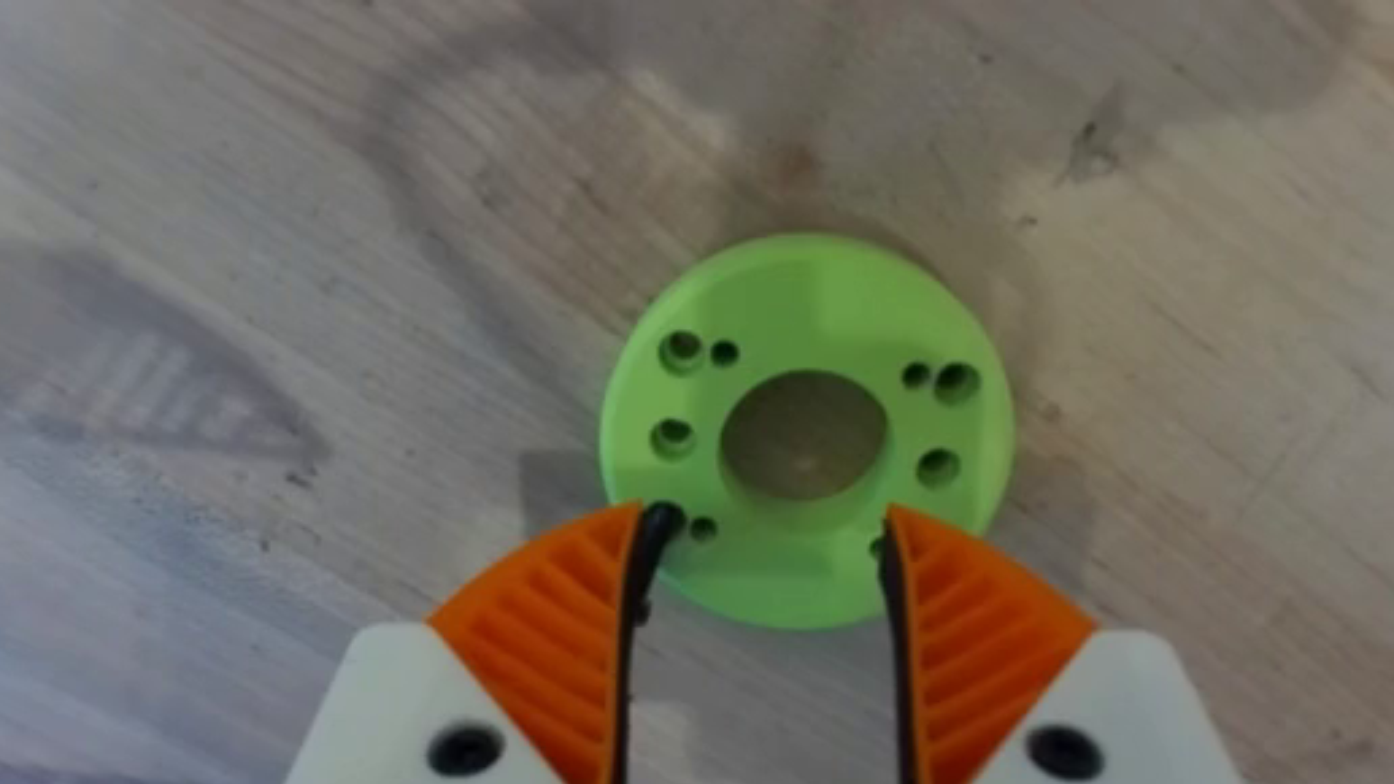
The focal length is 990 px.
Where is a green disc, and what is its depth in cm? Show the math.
Position in the image: (806, 301)
Endpoints: (690, 516), (957, 304)
Apparent size = √((957 - 690)² + (516 - 304)²) = 341 px
Real size ≈ 7.2 cm
Depth = focal length · real size / apparent size = 990 · 7.2 / 341 = 20.9 cm
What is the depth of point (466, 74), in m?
0.195
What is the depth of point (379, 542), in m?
0.238
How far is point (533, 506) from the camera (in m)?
0.234
